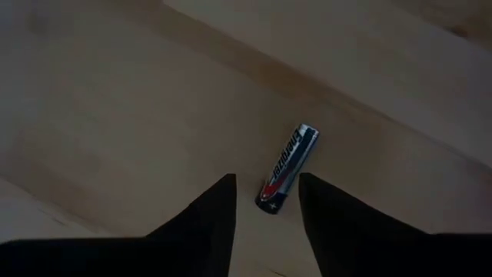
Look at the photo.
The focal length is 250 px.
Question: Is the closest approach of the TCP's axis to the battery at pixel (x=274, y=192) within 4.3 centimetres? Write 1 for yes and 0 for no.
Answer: 1

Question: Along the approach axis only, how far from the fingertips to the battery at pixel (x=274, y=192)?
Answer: The battery at pixel (x=274, y=192) is 0.021 metres ahead.

